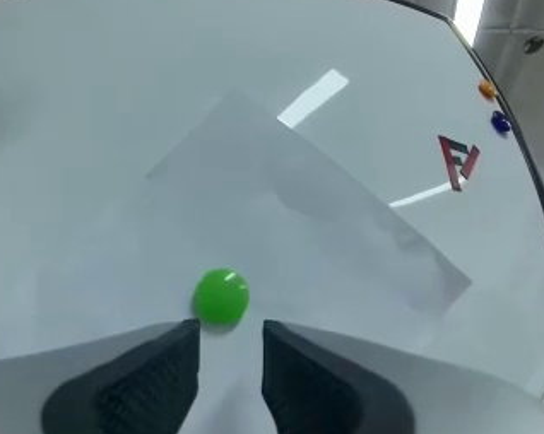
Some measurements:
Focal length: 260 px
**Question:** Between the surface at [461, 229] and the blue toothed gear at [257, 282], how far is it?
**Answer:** I don't see any blue toothed gear in this image.

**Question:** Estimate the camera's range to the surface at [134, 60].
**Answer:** 19.2 centimetres.

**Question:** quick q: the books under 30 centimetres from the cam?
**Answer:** I can't find the books in this picture.

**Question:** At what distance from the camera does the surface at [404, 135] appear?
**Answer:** 22.0 centimetres.

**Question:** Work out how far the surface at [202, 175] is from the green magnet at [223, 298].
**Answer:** 8.1 centimetres.

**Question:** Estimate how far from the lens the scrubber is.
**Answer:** I don't see any scrubber in this image.

